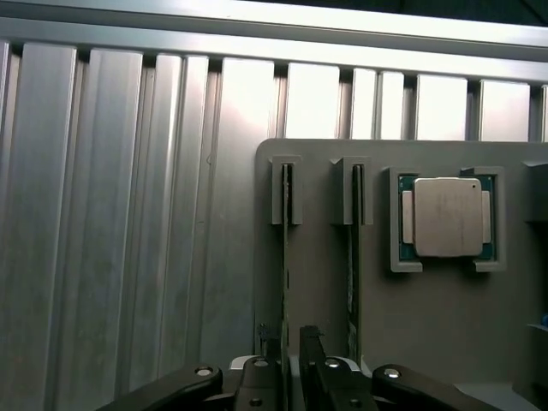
What's the depth to the point at <74, 28>? Tell me briefly.
Roughly 20.2 centimeters from the viewpoint.
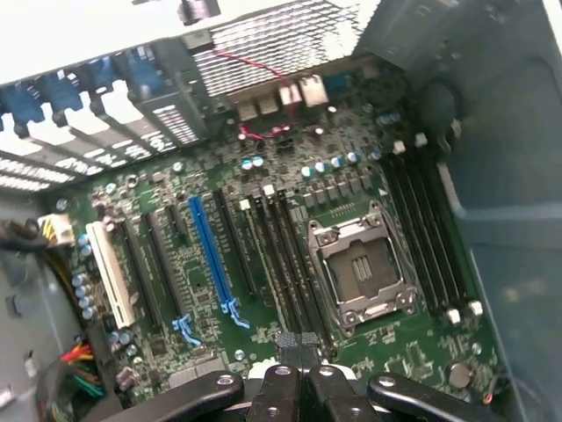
What's the depth to the point at <260, 79>? Tell me briefly.
Roughly 25.7 centimeters from the viewpoint.
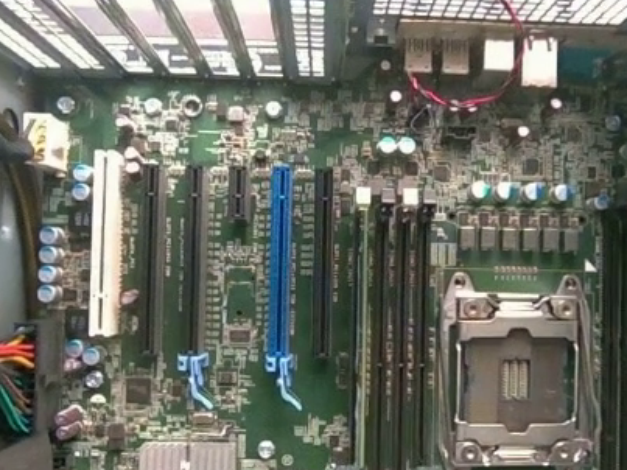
What's the depth to the point at <213, 33>? Tell me briefly.
Roughly 25.2 centimeters from the viewpoint.
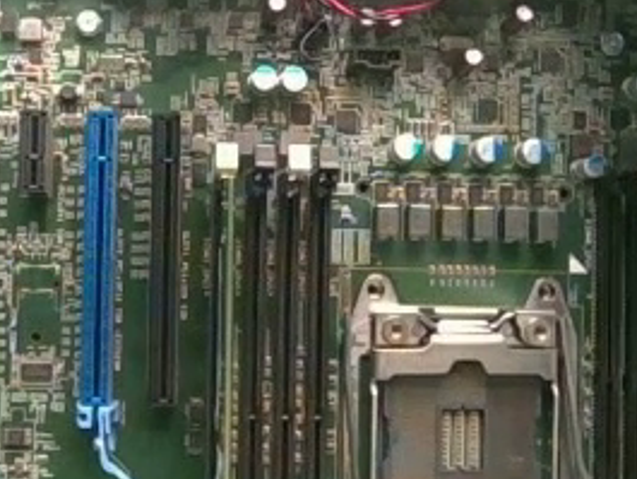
What's the depth to the point at <508, 249>? Tell me briefly.
Roughly 31.7 centimeters from the viewpoint.
